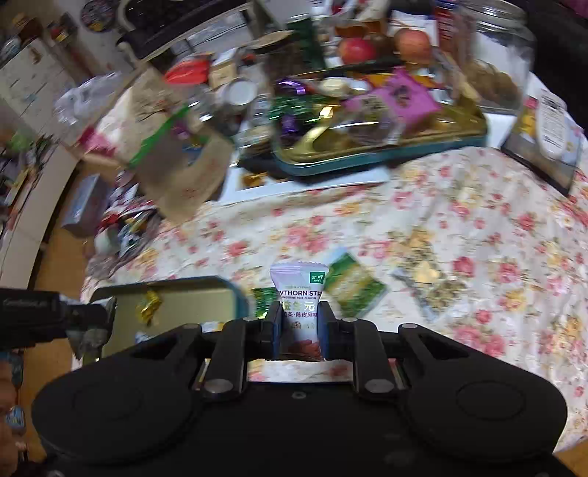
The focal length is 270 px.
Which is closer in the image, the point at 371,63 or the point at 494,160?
the point at 494,160

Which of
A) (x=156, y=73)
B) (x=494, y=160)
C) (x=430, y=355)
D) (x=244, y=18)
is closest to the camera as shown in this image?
(x=430, y=355)

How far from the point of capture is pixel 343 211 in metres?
0.331

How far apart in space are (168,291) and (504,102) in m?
0.599

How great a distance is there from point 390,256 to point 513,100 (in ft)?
1.147

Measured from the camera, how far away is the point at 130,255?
1.260 feet

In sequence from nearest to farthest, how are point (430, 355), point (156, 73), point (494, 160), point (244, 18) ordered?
point (430, 355) < point (494, 160) < point (156, 73) < point (244, 18)

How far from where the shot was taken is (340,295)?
27.4 centimetres

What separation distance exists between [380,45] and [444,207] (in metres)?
0.370

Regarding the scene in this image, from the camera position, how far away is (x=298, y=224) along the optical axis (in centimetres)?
34.3

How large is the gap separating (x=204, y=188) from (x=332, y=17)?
1.596ft

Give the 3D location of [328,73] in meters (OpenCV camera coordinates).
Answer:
(0.041, -0.246, 0.347)

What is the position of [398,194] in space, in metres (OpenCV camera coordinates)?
(0.115, -0.055, 0.309)

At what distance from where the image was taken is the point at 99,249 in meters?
0.387

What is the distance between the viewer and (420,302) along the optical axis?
249mm

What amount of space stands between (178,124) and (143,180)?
10.0cm

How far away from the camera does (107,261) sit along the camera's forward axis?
404mm

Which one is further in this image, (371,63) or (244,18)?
(244,18)

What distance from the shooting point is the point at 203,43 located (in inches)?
81.68

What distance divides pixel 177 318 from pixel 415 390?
34.5 cm

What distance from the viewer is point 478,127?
0.290m

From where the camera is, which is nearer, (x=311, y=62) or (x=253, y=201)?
(x=253, y=201)

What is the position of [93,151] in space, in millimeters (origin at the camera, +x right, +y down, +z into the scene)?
(-306, -132, 303)
